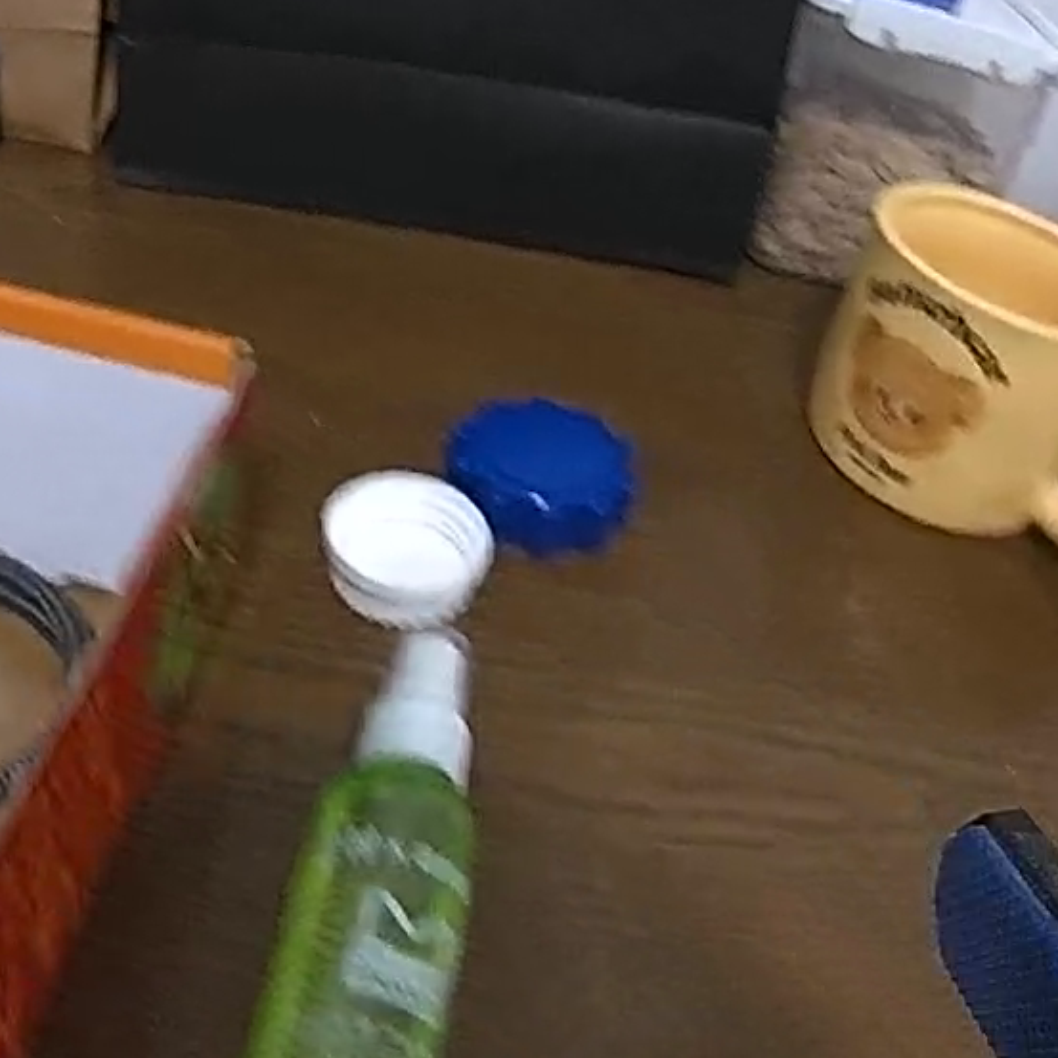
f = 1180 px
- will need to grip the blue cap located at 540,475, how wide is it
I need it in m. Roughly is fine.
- Around 0.05 meters.
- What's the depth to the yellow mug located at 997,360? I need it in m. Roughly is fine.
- Around 0.31 meters.
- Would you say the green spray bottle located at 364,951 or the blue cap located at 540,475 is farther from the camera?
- The blue cap.
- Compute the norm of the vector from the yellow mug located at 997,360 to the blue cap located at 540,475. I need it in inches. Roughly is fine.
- Around 5 inches.
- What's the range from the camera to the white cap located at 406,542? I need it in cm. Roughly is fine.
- Around 29 centimeters.
